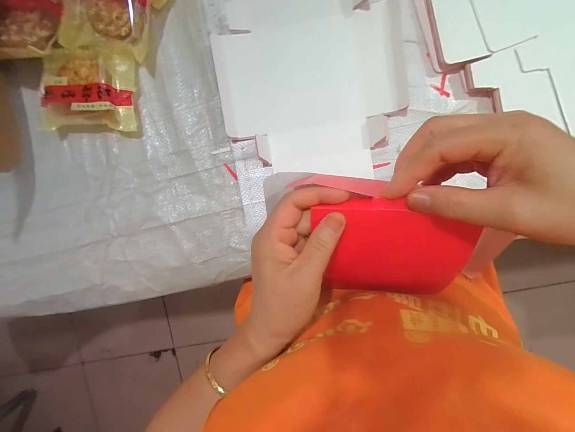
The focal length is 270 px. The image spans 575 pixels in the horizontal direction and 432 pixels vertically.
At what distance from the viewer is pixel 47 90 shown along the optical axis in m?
0.329

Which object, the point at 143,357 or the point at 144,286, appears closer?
the point at 144,286

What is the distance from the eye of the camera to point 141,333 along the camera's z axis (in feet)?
4.276

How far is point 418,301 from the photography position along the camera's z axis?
256 millimetres

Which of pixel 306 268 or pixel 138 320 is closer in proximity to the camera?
pixel 306 268

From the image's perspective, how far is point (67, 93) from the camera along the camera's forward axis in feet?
1.065

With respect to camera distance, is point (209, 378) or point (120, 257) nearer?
point (209, 378)

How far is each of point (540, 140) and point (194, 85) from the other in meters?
0.356

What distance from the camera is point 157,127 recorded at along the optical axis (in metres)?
0.361

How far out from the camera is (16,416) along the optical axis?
112.1 cm

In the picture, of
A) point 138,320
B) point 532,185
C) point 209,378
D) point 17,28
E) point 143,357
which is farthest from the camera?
point 138,320

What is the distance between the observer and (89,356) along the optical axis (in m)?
1.196

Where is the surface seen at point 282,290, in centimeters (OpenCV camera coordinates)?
(-0.4, 5.6, 20.2)

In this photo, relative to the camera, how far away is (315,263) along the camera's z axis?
0.661 feet

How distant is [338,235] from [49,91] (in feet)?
1.280

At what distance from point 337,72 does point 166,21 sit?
228 millimetres

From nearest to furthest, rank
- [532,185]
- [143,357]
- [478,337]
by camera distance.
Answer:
1. [532,185]
2. [478,337]
3. [143,357]

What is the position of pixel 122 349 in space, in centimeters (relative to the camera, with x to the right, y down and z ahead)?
(-78.3, 63.3, 127.2)

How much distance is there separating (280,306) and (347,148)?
22.9 centimetres

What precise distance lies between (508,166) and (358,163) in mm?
194

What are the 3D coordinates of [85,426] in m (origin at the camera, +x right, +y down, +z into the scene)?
(-0.979, 1.017, 1.300)

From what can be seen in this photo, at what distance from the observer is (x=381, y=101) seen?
33.4cm

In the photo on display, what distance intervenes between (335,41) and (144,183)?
0.311 metres
